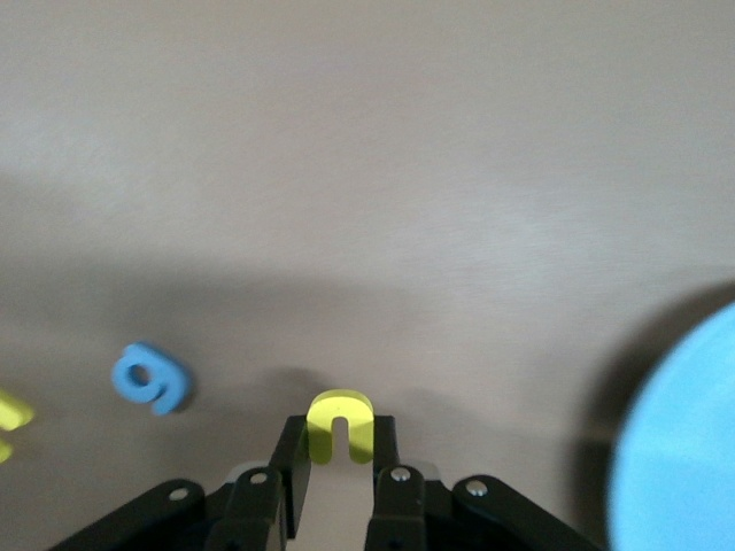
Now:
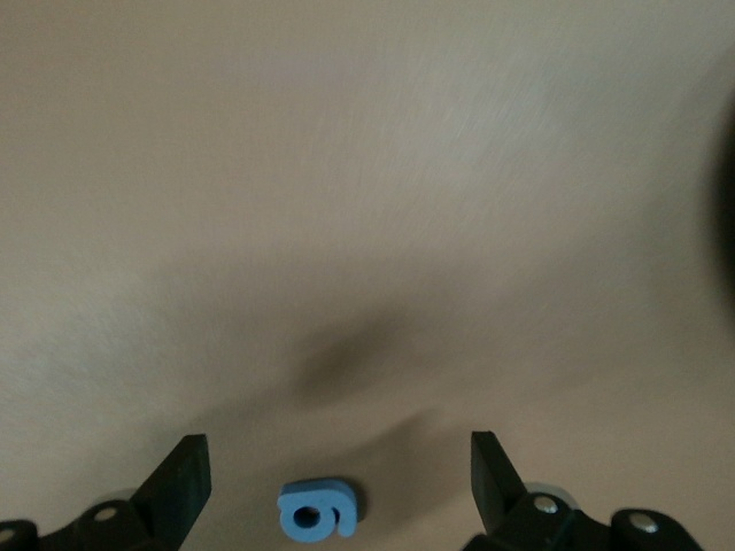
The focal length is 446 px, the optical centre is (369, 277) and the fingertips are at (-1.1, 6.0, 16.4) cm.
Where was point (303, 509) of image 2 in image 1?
[140, 367]
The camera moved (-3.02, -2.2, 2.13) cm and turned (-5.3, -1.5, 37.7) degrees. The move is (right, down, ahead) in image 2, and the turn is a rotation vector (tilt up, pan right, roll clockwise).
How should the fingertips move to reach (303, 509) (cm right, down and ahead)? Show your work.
In image 1: (140, 367)
Lens distortion: small
Without the rotation = (140, 367) rotated by (5.3, 1.5, -37.7) degrees = (245, 439)
Parallax in y = 439 − 509 = -70 px
Pixels from centre = 439 − 277 = 162 px
Depth = (focal length × move down − pixels from centre × move ahead) ÷ parallax = (446 × (-2.2) − 162 × 2.13) ÷ (-70) = (-981.2 − 345.06) ÷ (-70) = -1326.26 ÷ (-70) = 18.9 cm
Right of the camera = (x − centre x) × depth ÷ focal length = (303 − 369) × 18.9 ÷ 446 = -2.8 cm
Down from the camera = (y − centre y) × depth ÷ focal length = (509 − 277) × 18.9 ÷ 446 = 9.8 cm
From the fingertips = (right, down, depth) − fingertips = (-2.8, 9.8, 18.9) − (-1.1, 6.0, 16.4) = (-1.7, 3.8, 2.5) cm
If I closed now, would that point be between the fingertips? no
